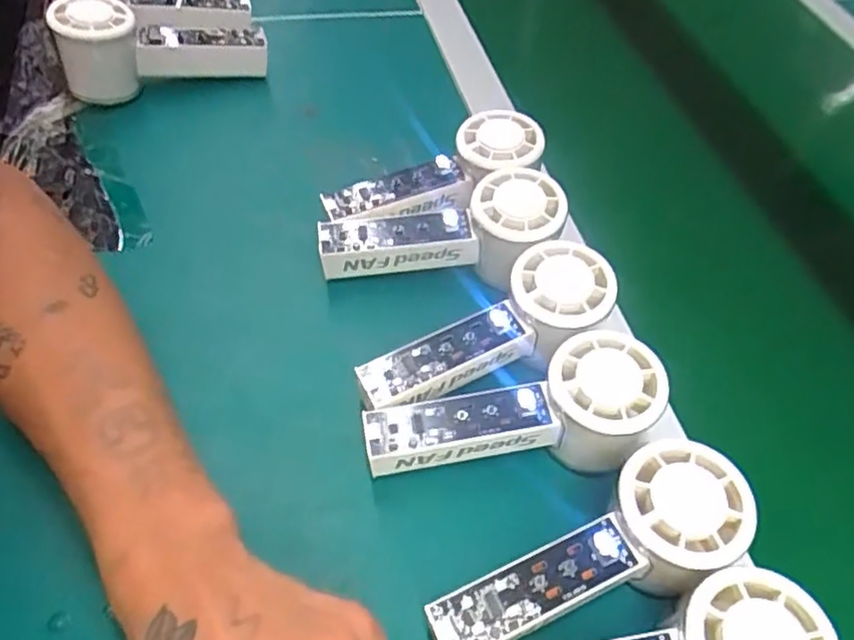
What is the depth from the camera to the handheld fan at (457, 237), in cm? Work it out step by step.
Opposite edges: (325, 278), (567, 205)
True size across the line of sight ≈ 15.6 cm
Size in pixels = √((567 − 325)² + (278 − 205)²) = 253 px
Focal length ≈ 650 px
Distance = focal length × true size / size in pixels = 650 × 15.6 / 253 = 40.1 cm
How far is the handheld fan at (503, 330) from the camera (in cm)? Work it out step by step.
Opposite edges: (367, 408), (595, 251)
True size across the line of sight ≈ 15.1 cm
Size in pixels = √((595 − 367)² + (408 − 251)²) = 277 px
Distance = focal length × true size / size in pixels = 650 × 15.1 / 277 = 35.4 cm
